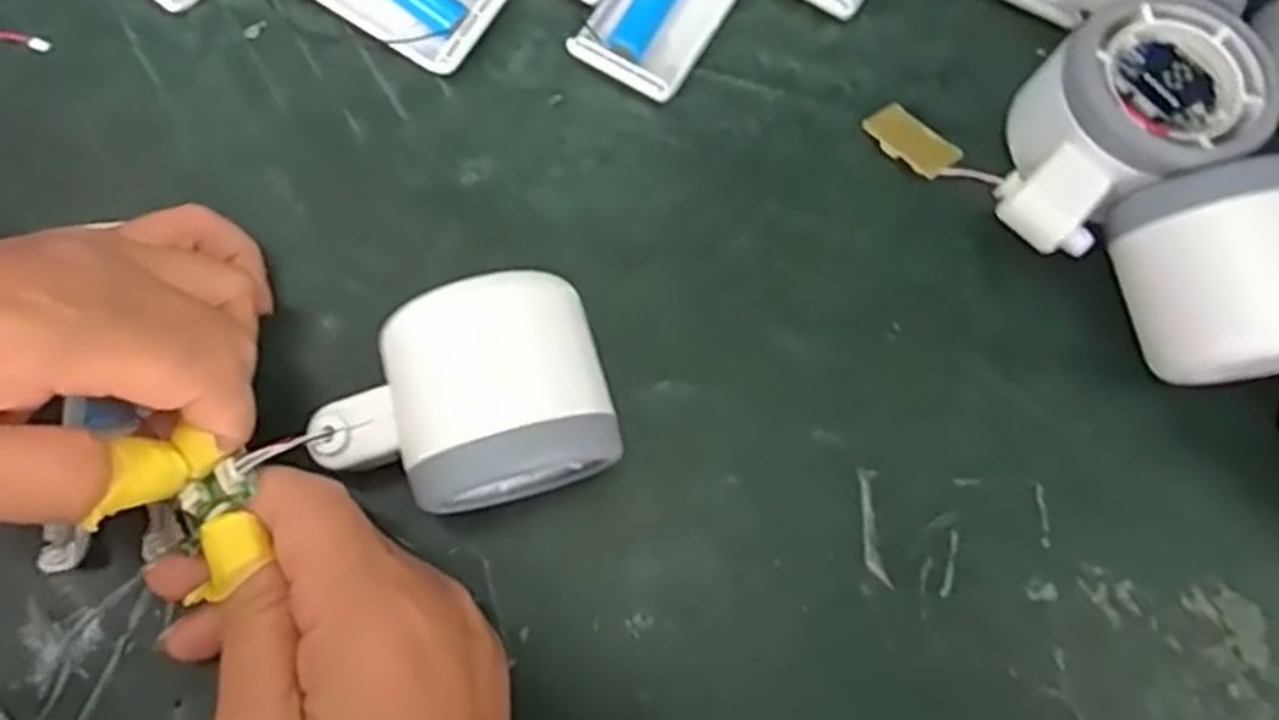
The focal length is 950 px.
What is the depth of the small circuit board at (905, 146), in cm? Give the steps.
Opposite edges: (871, 114), (948, 170)
Real span ≈ 3.2 cm
Span in pixels = sqrt((948 - 871)^2 + (170 - 114)^2) = 95 px
Depth = focal length * real span / span in pixels = 950 * 3.2 / 95 = 32.0 cm
